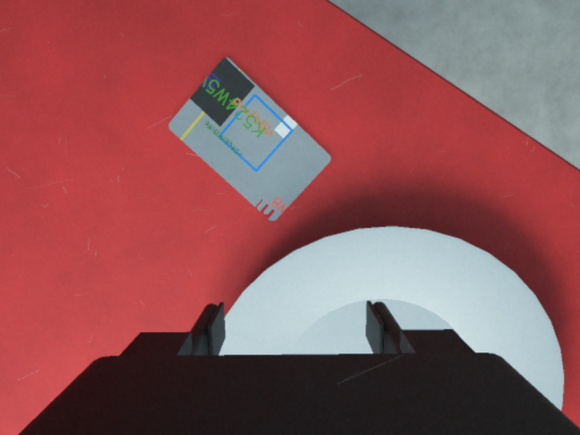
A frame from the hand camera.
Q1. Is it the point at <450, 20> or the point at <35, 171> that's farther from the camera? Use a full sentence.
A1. Given the point at <450, 20> and the point at <35, 171>, the farther one from the lens is the point at <450, 20>.

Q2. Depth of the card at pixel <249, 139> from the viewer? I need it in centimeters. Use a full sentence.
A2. The distance between the lens and the card at pixel <249, 139> is 21.2 centimetres.

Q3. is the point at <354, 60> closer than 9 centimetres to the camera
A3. no

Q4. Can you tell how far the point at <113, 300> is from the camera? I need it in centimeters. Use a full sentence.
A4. The z-distance from the camera to the point at <113, 300> is 22.7 centimetres.

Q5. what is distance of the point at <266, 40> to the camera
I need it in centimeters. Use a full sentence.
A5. The camera is separated from the point at <266, 40> by 20.5 centimetres.

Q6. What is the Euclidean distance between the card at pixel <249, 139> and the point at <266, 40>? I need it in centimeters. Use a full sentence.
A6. Measured in 3D, the distance from the card at pixel <249, 139> to the point at <266, 40> is 5.7 centimetres.

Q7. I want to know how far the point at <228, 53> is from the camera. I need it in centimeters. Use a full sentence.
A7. The camera is separated from the point at <228, 53> by 20.6 centimetres.

